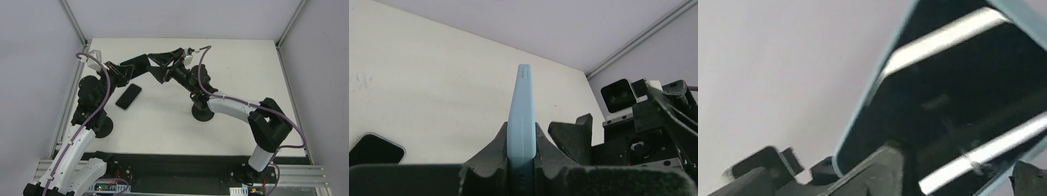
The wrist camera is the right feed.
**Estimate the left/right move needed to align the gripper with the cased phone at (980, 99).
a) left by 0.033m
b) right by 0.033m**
b

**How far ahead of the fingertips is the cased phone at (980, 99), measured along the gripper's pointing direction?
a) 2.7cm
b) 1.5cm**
a

